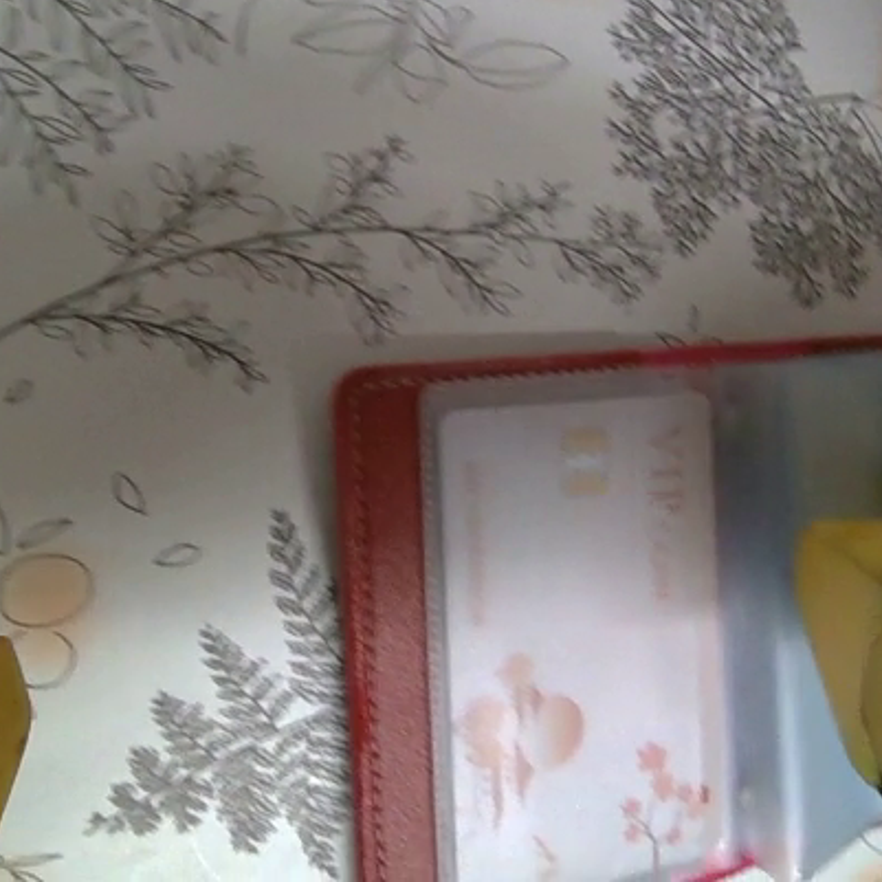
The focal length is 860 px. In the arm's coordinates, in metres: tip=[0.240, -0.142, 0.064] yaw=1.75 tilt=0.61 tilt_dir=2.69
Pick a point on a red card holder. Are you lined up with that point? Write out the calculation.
Red card holder: pixel (377, 425)
Spot straight below the gripper: (334, 580)
Offset right in the picture ~ 0.007 m
Offset up in the picture ~ 0.025 m
Picture right, in the arm's axes = (cos(yaw), sin(yaw)) = (cos(1.75), sin(1.75)) = (-0.178, 0.984)
Picture up, in the arm's axes = (-sin(yaw), cos(yaw)) = (-0.984, -0.178)
Move = offset right * picture right + offset up * picture up = 0.007 * (-0.178, 0.984) + 0.025 * (-0.984, -0.178) = (-0.026, 0.002) m
Goal = tip + move = (0.240, -0.142) + (-0.026, 0.002) = (0.214, -0.140) m
Length of the move = sqrt((-0.026)**2 + 0.002**2) = 0.026 m
Lined up (within 0.02 m)? 0.026 >= 0.02, so no
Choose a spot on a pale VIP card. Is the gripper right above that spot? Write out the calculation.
Pale VIP card: pixel (579, 564)
Spot straight below the gripper: (334, 580)
Offset right in the picture ~ 0.043 m
Offset up in the picture ~ -0.001 m
Picture right, in the arm's axes = (cos(yaw), sin(yaw)) = (cos(1.75), sin(1.75)) = (-0.178, 0.984)
Picture up, in the arm's axes = (-sin(yaw), cos(yaw)) = (-0.984, -0.178)
Move = offset right * picture right + offset up * picture up = 0.043 * (-0.178, 0.984) + (-0.001) * (-0.984, -0.178) = (-0.007, 0.042) m
Goal = tip + move = (0.240, -0.142) + (-0.007, 0.042) = (0.233, -0.100) m
Length of the move = sqrt((-0.007)**2 + 0.042**2) = 0.043 m
Lined up (within 0.02 m)? 0.043 >= 0.02, so no
